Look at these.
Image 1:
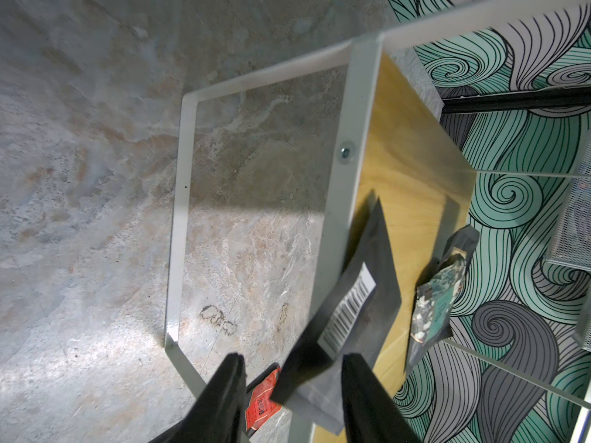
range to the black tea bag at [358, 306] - 10.1 centimeters
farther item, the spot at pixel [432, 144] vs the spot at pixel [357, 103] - the spot at pixel [432, 144]
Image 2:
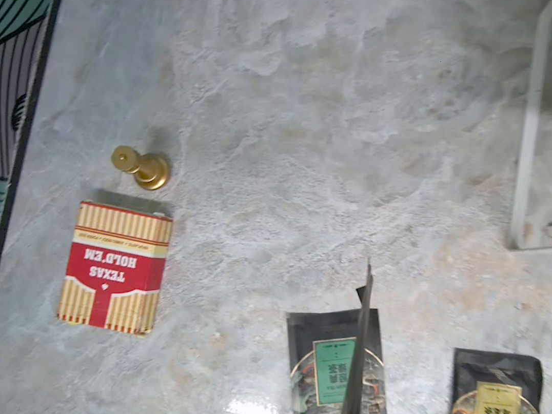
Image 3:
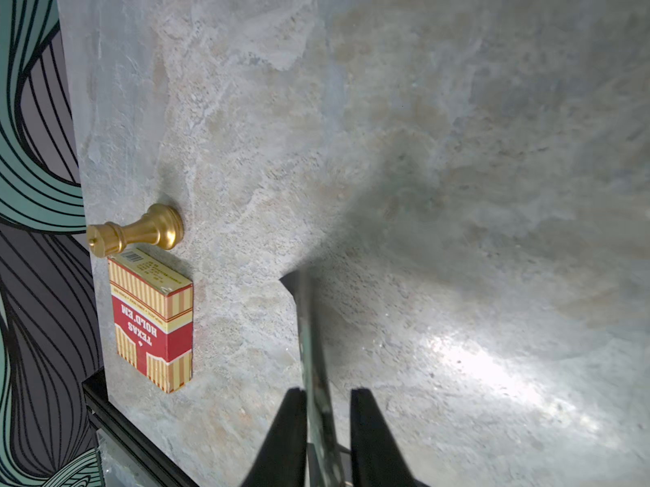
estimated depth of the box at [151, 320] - 19.7 centimeters
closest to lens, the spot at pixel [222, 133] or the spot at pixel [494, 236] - the spot at pixel [494, 236]
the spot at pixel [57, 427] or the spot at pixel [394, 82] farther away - the spot at pixel [57, 427]
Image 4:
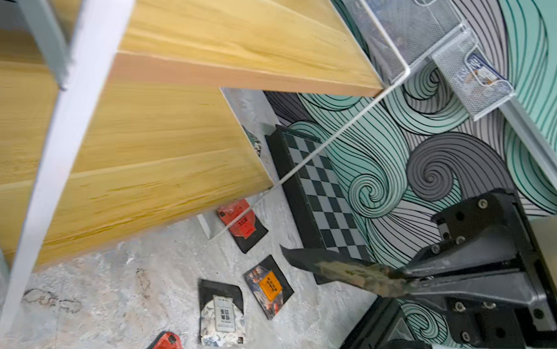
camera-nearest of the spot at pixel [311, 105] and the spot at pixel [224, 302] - the spot at pixel [224, 302]
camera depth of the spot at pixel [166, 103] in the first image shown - 18.6 centimeters
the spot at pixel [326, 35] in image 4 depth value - 26.5 centimeters
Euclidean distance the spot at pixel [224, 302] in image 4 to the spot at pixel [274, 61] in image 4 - 37.5 centimeters
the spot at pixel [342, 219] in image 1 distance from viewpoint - 9.3 centimeters
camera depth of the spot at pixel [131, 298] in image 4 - 36.9 centimeters
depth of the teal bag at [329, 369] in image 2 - 28.1 centimeters
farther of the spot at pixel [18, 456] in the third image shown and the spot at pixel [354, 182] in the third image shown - the spot at pixel [18, 456] in the third image shown
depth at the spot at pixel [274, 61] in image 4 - 16.8 centimeters
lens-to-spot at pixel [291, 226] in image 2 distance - 30.5 centimeters
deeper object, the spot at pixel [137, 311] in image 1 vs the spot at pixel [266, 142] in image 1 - the spot at pixel [266, 142] in image 1
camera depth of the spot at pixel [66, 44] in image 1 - 14.3 centimeters
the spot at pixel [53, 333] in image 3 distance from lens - 29.8 centimeters
